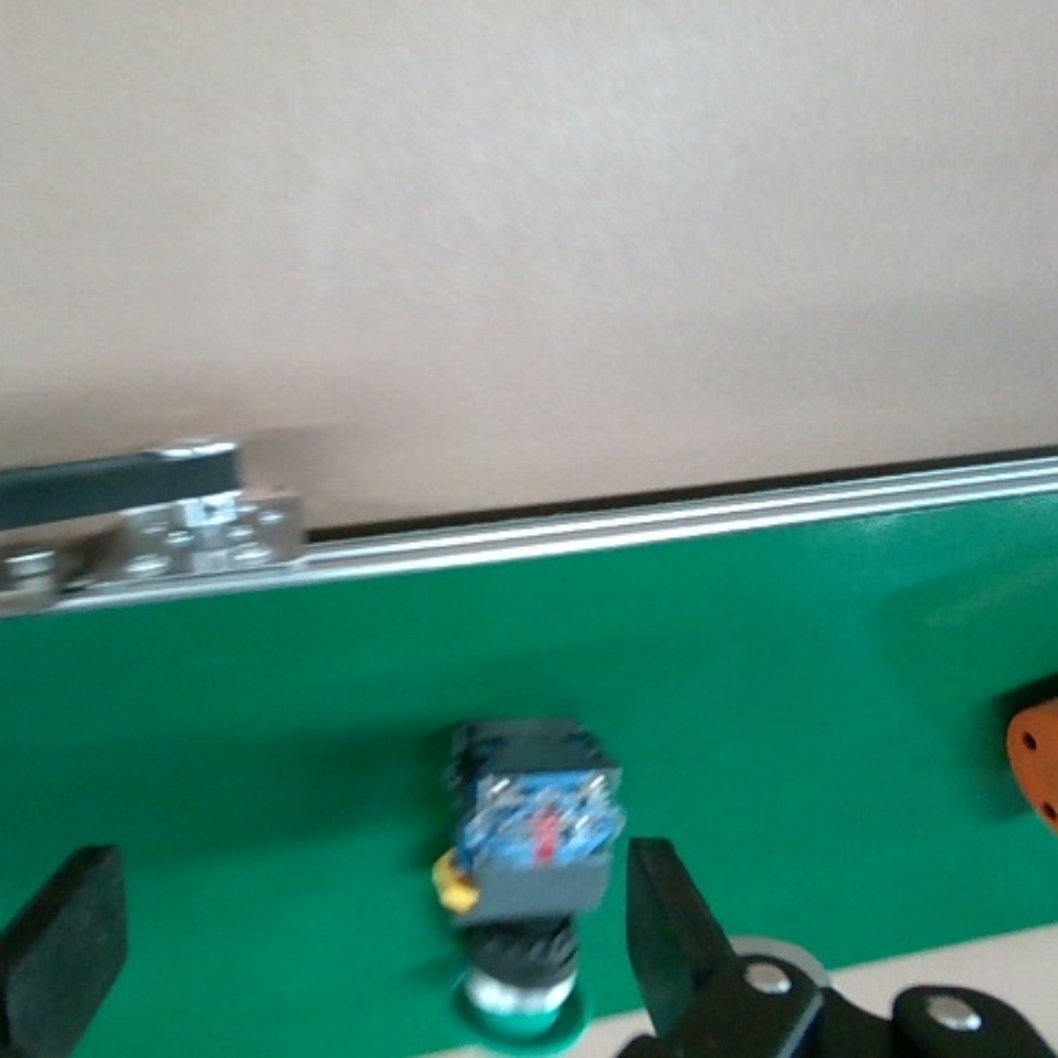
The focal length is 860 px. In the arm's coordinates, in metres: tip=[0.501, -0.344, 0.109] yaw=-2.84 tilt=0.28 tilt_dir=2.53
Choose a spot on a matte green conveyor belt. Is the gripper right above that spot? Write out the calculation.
Matte green conveyor belt: pixel (803, 693)
Spot straight below the gripper: (356, 732)
Error right in the image ≈ 0.122 m
Error up in the image ≈ -0.003 m
Image right, in the arm's axes = (cos(yaw), sin(yaw)) = (cos(-2.84), sin(-2.84)) = (-0.955, -0.297)
Image up, in the arm's axes = (-sin(yaw), cos(yaw)) = (0.297, -0.955)
Move = error right · image right + error up · image up = 0.122 · (-0.955, -0.297) + (-0.003) · (0.297, -0.955) = (-0.117, -0.033) m
Goal = tip + move = (0.501, -0.344) + (-0.117, -0.033) = (0.384, -0.377) m
Length of the move = √((-0.117)² + (-0.033)²) = 0.122 m
Lined up (within 0.02 m)? 0.122 ≥ 0.02, so no
